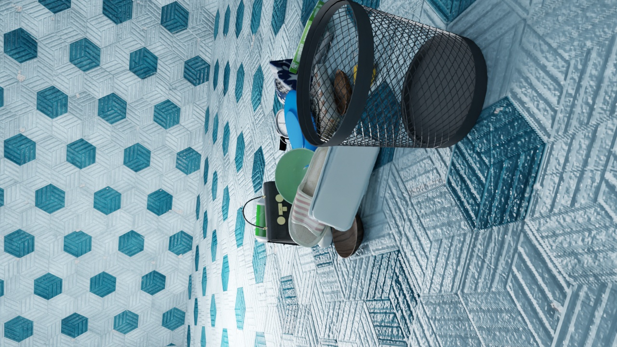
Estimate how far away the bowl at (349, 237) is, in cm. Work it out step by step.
Opposite edges: (334, 246), (363, 229)
Physical span parallel to the image plane ~ 7.7 cm
Apparent span = sqrt((363 - 334)**2 + (246 - 229)**2) = 34 px
Focal length ~ 440 px
Depth = focal length * physical span / apparent span = 440 * 7.7 / 34 = 99.6 cm
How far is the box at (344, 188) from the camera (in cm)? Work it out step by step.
Opposite edges: (365, 146), (338, 230)
Physical span parallel to the image plane ~ 19.5 cm
Apparent span = sqrt((365 - 338)**2 + (230 - 146)**2) = 88 px
Depth = focal length * physical span / apparent span = 440 * 19.5 / 88 = 97.5 cm
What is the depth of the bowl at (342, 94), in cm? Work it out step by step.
Opposite edges: (338, 69), (344, 114)
Physical span parallel to the image plane ~ 10.8 cm
Apparent span = sqrt((344 - 338)**2 + (114 - 69)**2) = 45 px
Depth = focal length * physical span / apparent span = 440 * 10.8 / 45 = 105.6 cm
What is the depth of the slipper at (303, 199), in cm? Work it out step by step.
Opposite edges: (320, 147), (323, 247)
Physical span parallel to the image plane ~ 24.3 cm
Apparent span = sqrt((323 - 320)**2 + (247 - 147)**2) = 100 px
Depth = focal length * physical span / apparent span = 440 * 24.3 / 100 = 106.9 cm
